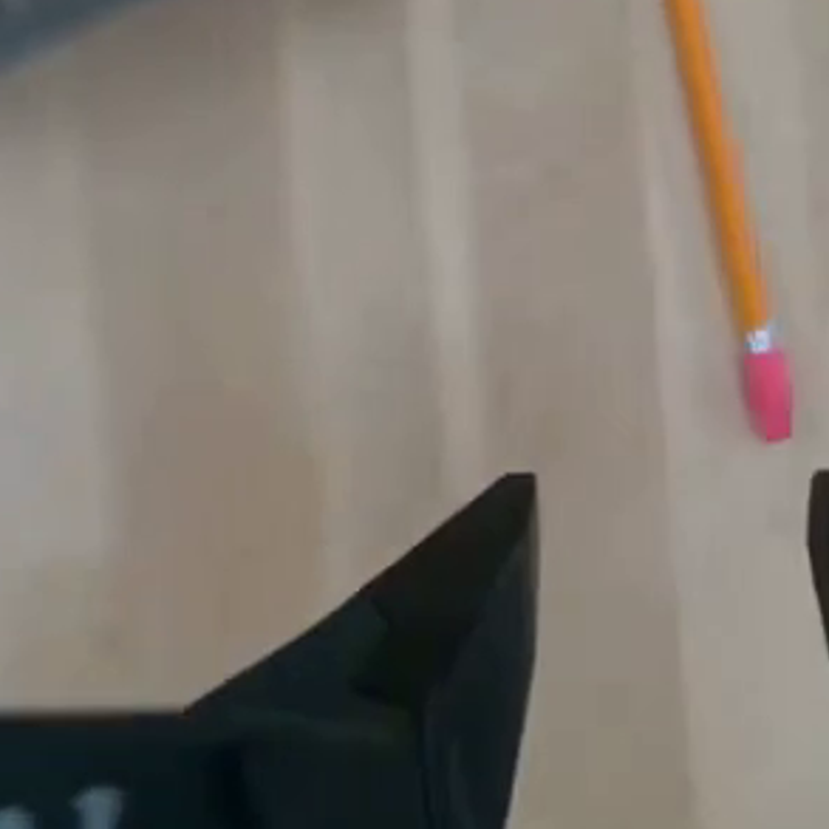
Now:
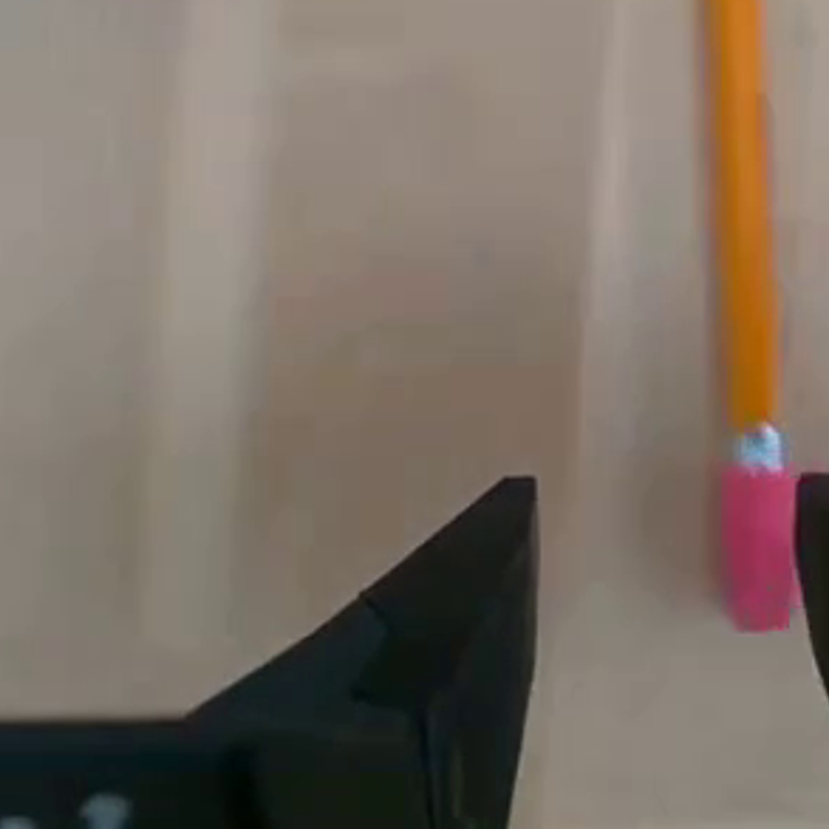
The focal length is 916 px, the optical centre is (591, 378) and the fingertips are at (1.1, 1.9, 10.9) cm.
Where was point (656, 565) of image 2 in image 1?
[710, 413]
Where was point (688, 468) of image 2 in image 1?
[722, 357]
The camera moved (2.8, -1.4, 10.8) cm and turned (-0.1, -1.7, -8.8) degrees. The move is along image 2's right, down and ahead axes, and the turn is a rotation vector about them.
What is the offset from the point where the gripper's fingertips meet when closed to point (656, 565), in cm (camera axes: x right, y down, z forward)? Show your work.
Same point in image 1: (710, 413)
Lens distortion: small
Corrected for the turn = (710, 413) rotated by (0.1, 1.7, 8.8) degrees = (731, 432)
Disparity in y = 432 - 565 = -133 px
Pixels from centre = 432 - 378 = 54 px
Depth = (focal length * move down - pixels from centre * move ahead) / disparity = (916 * (-1.4) - 54 * 10.8) / (-133) = (-1282.4 - 583.2) / (-133) = -1865.6 / (-133) = 14.0 cm
Right of the camera = (x - centre x) * depth / focal length = (656 - 591) * 14.0 / 916 = 1.0 cm
Down from the camera = (y - centre y) * depth / focal length = (565 - 378) * 14.0 / 916 = 2.9 cm
From the fingertips = (right, down, depth) - fingertips = (1.0, 2.9, 14.0) - (1.1, 1.9, 10.9) = (-0.1, 1.0, 3.1) cm
If I closed now, would that point be between the fingertips? no
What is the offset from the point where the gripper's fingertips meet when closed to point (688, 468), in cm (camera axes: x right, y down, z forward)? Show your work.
Same point in image 1: (722, 357)
Lens distortion: small
Corrected for the turn = (722, 357) rotated by (0.1, 1.7, 8.8) degrees = (752, 378)
Disparity in y = 378 - 468 = -90 px
Pixels from centre = 378 - 378 = 0 px
Depth = (focal length * move down - pixels from centre * move ahead) / disparity = (916 * (-1.4) - 0 * 10.8) / (-90) = (-1282.4 - 0) / (-90) = -1282.4 / (-90) = 14.2 cm
Right of the camera = (x - centre x) * depth / focal length = (688 - 591) * 14.2 / 916 = 1.5 cm
Down from the camera = (y - centre y) * depth / focal length = (468 - 378) * 14.2 / 916 = 1.4 cm
From the fingertips = (right, down, depth) - fingertips = (1.5, 1.4, 14.2) - (1.1, 1.9, 10.9) = (0.4, -0.5, 3.3) cm
If I closed now, would that point be between the fingertips? no
